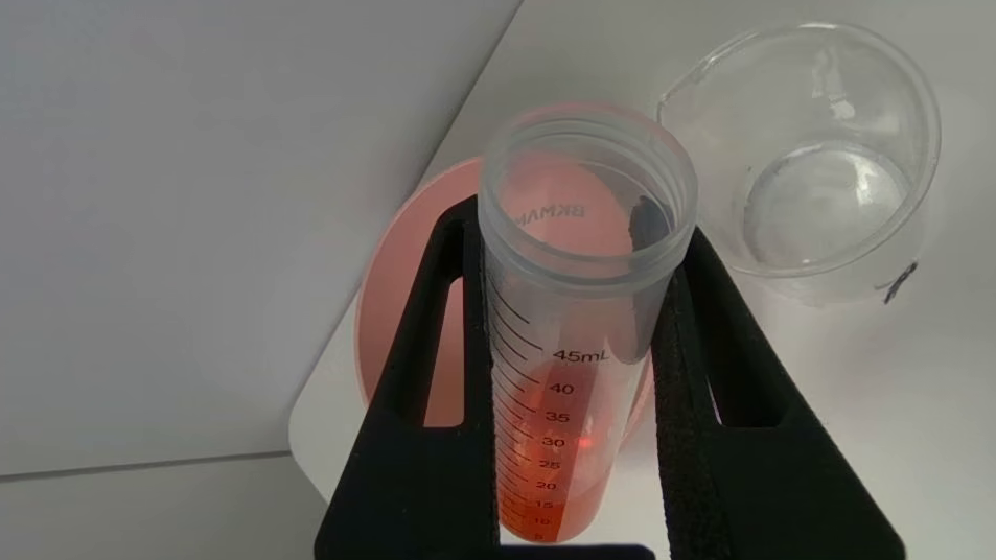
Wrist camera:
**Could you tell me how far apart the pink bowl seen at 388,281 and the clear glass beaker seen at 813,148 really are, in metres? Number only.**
0.206

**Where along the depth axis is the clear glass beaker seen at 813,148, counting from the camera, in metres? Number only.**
0.300

